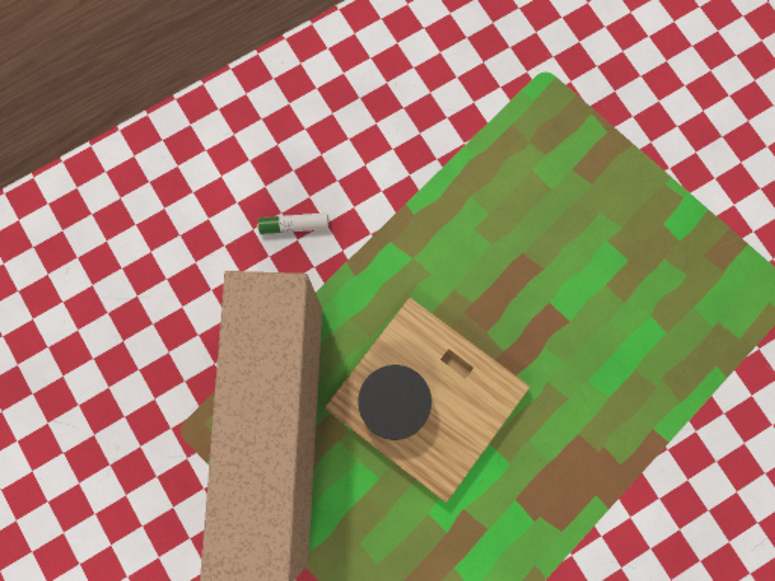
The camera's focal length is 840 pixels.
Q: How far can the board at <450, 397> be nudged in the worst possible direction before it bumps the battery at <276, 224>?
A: About 7 centimetres
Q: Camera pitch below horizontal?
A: About 78 deg
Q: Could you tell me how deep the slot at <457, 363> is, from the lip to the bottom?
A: About 1 centimetre
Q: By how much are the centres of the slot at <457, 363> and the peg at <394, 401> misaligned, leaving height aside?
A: About 4 centimetres
